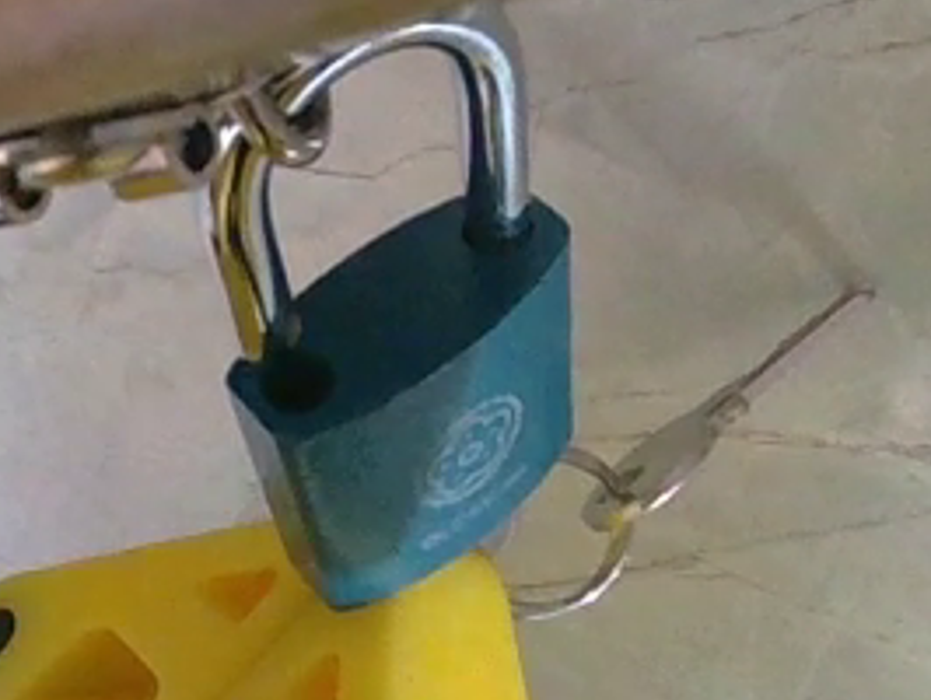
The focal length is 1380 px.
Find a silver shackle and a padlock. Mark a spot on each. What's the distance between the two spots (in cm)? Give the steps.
Silver shackle: pixel (484, 99), depth ≈ 8.9 cm
Padlock: pixel (407, 386), depth ≈ 8.9 cm
Difference across the image ≈ 1.9 cm
Depth difference = 8.9 − 8.9 = 0.0 cm
Distance = √(difference across the image² + depth difference²) = √(1.9² + 0.0²) = 1.9 cm
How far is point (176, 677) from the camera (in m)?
0.109
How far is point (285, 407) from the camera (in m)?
0.091
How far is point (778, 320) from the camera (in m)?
0.121
